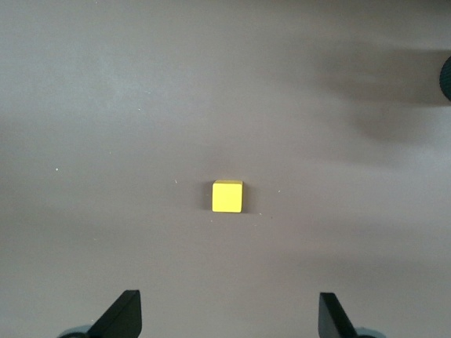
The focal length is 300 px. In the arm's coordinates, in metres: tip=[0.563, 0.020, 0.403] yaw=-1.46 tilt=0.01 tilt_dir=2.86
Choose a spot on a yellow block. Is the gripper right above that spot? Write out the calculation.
Yellow block: pixel (227, 191)
Spot straight below the gripper: (245, 194)
Offset right in the picture ≈ -0.030 m
Offset up in the picture ≈ 0.013 m
Picture right, in the arm's axes = (cos(yaw), sin(yaw)) = (cos(-1.46), sin(-1.46)) = (0.111, -0.994)
Picture up, in the arm's axes = (-sin(yaw), cos(yaw)) = (0.994, 0.111)
Move = offset right × picture right + offset up × picture up = -0.030 × (0.111, -0.994) + 0.013 × (0.994, 0.111) = (0.010, 0.031) m
Goal = tip + move = (0.563, 0.020) + (0.010, 0.031) = (0.573, 0.051) m
Length of the move = √(0.010² + 0.031²) = 0.033 m
Lined up (within 0.02 m)? 0.033 ≥ 0.02, so no
